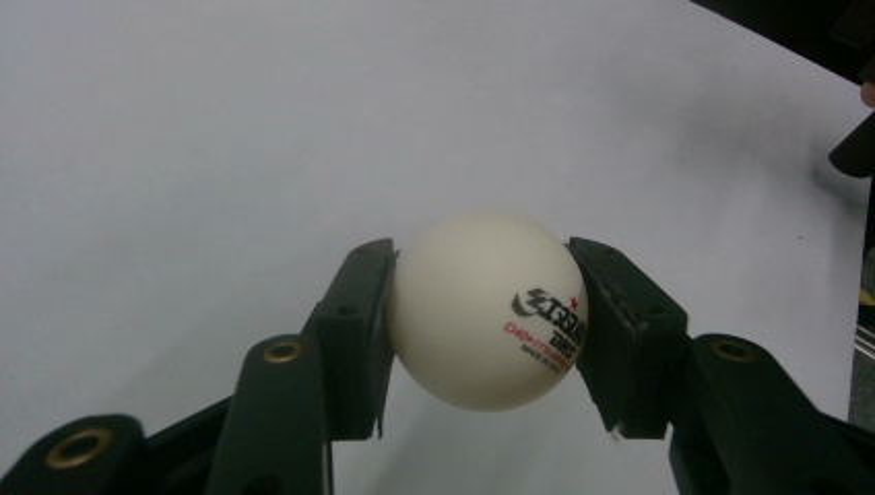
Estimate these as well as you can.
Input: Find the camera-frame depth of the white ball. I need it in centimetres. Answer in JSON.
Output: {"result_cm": 6.9}
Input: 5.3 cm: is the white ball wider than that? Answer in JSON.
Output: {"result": false}
